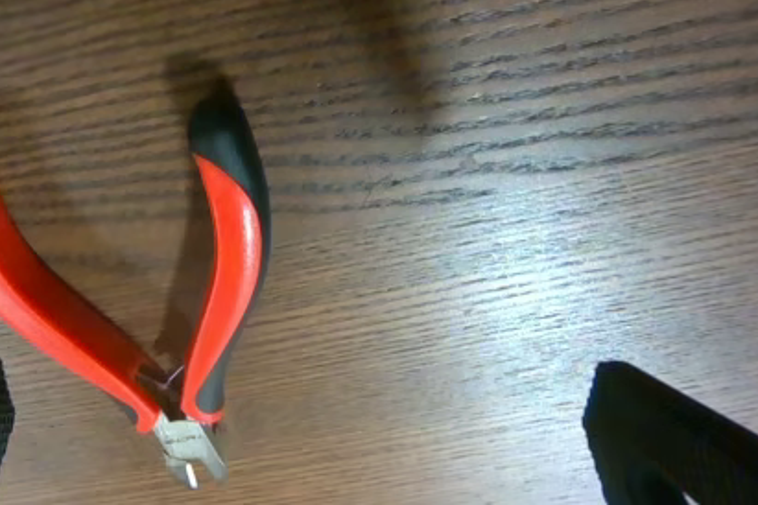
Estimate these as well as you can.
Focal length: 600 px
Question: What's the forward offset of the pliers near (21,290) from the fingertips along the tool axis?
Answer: 3.4 centimeters

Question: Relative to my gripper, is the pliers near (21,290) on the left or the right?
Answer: left

